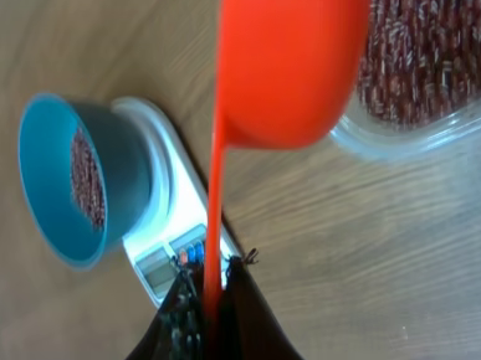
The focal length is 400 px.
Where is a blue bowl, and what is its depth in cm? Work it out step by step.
Location: (52, 118)
Opposite edges: (85, 103), (85, 268)
Size in pixels = 268 - 103 = 165 px
Actual size ~ 15.7 cm
Depth = focal length * actual size / size in pixels = 400 * 15.7 / 165 = 38.1 cm
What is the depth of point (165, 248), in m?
0.423
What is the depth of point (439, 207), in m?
0.260
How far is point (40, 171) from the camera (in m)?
0.443
